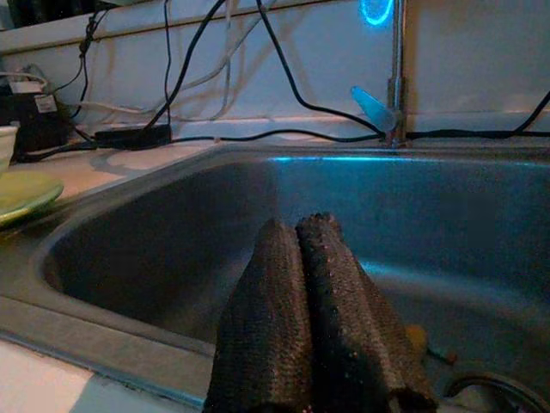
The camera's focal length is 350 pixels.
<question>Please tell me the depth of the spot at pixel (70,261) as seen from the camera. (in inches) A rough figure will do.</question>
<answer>11 in.</answer>
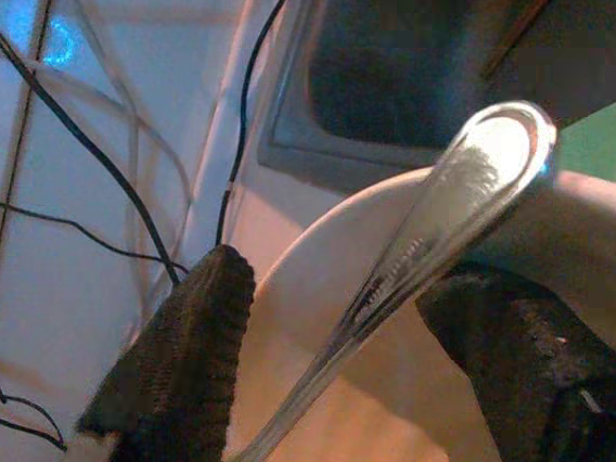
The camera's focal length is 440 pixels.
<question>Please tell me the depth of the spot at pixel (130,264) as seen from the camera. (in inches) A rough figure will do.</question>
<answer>18 in.</answer>
